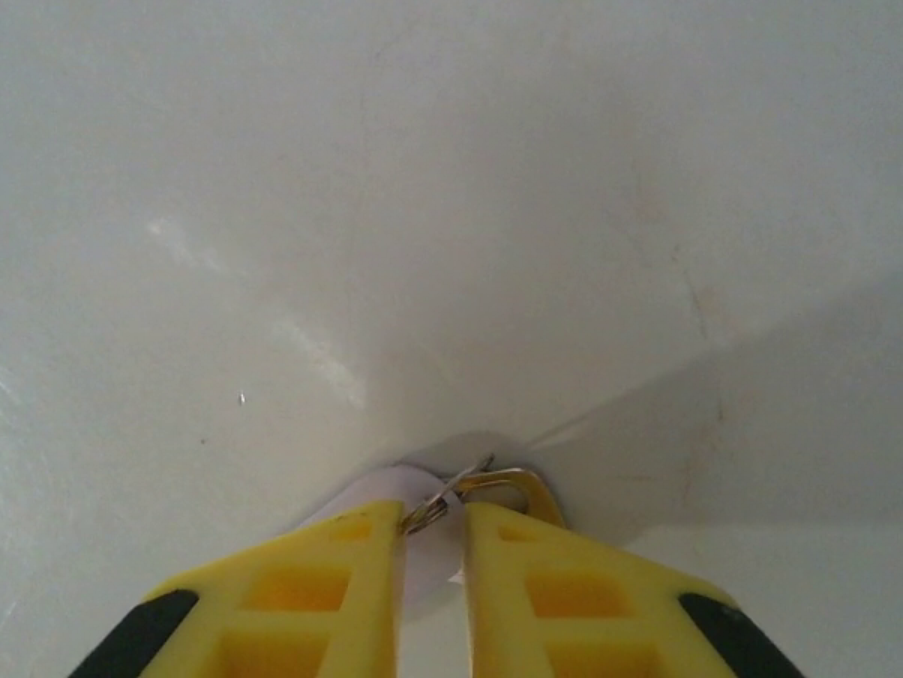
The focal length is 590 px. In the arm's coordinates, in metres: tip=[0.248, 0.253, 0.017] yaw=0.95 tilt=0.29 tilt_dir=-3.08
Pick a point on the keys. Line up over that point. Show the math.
Keys: at (438, 500)
Spot straight below the gripper: (435, 525)
Error right in the picture ≈ 0.000 m
Error up in the picture ≈ 0.005 m
Picture right, in the arm's axes = (cos(yaw), sin(yaw)) = (cos(0.95), sin(0.95)) = (0.582, 0.813)
Picture up, in the arm's axes = (-sin(yaw), cos(yaw)) = (-0.813, 0.582)
Move = error right · picture right + error up · picture up = 0.000 · (0.582, 0.813) + 0.005 · (-0.813, 0.582) = (-0.004, 0.003) m
Goal = tip + move = (0.248, 0.253) + (-0.004, 0.003) = (0.244, 0.256) m
Distance to move = √((-0.004)² + 0.003²) = 0.005 m
Already lined up (within 0.02 m)? 0.005 < 0.02, so yes
